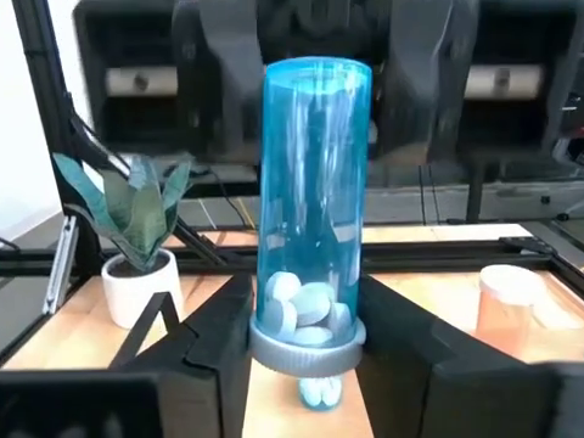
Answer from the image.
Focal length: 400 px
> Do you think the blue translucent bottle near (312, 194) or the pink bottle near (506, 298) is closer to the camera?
The blue translucent bottle
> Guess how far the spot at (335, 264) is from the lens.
8.5 centimetres
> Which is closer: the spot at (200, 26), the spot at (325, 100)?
The spot at (325, 100)
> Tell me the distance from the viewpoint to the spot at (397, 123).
12.7 centimetres
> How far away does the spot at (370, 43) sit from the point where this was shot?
13.9 centimetres
